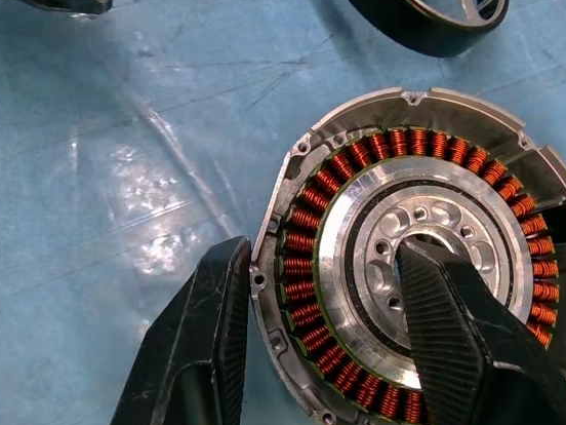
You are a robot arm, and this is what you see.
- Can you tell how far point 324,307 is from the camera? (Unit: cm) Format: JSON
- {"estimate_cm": 10.4}
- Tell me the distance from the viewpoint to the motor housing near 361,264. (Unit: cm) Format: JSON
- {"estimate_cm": 10.6}
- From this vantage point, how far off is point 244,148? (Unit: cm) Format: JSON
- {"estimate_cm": 13.6}
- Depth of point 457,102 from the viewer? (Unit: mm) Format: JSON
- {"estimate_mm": 119}
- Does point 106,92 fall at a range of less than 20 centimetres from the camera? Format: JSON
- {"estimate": true}
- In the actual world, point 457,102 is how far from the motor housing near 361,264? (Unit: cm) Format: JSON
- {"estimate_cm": 5.7}
